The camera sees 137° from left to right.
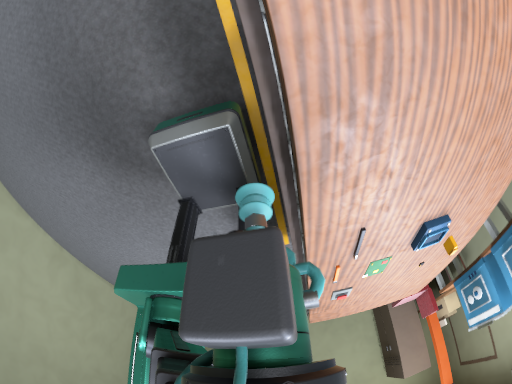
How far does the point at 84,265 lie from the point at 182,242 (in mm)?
2903

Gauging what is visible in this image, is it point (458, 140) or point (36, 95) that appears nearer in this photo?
point (458, 140)

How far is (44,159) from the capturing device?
114.0 centimetres

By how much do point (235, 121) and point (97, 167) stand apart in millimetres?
1139

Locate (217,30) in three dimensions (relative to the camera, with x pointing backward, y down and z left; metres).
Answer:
(-0.773, -0.741, 0.177)

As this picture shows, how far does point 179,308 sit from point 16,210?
9.651 ft

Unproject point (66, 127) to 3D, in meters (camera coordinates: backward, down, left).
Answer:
(-1.003, -0.441, 1.294)

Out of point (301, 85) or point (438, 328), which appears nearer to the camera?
point (301, 85)

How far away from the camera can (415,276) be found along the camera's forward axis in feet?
2.829

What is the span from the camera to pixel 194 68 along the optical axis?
2.939 feet

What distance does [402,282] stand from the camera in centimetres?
89.0

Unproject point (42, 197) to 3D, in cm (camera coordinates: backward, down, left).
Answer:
(-143.1, 5.7, 223.1)

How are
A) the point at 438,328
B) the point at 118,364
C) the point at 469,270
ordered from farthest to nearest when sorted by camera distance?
the point at 118,364 > the point at 438,328 > the point at 469,270

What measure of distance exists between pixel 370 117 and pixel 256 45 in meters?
0.200

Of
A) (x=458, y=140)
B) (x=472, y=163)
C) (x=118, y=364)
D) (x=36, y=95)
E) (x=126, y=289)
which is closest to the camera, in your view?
(x=458, y=140)

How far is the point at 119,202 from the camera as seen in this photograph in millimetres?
1515

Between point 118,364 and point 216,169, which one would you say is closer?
point 216,169

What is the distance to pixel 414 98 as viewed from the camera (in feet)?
0.828

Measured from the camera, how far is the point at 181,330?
0.154 ft

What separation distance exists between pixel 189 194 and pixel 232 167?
30.7cm

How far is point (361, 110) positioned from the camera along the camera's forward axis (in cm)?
27.5

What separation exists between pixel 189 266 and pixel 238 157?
0.944m

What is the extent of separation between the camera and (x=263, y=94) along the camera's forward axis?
0.994 feet
